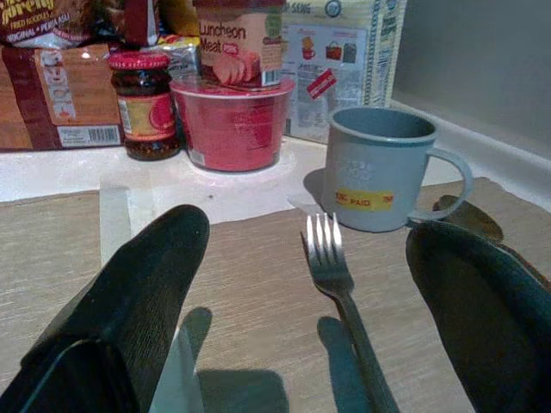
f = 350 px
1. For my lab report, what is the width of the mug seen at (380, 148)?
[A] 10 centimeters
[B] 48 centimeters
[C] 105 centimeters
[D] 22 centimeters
[A] 10 centimeters
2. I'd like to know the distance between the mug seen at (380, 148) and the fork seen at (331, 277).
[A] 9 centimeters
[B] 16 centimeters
[A] 9 centimeters
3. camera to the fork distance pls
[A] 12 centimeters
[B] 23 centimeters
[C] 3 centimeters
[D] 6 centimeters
[B] 23 centimeters
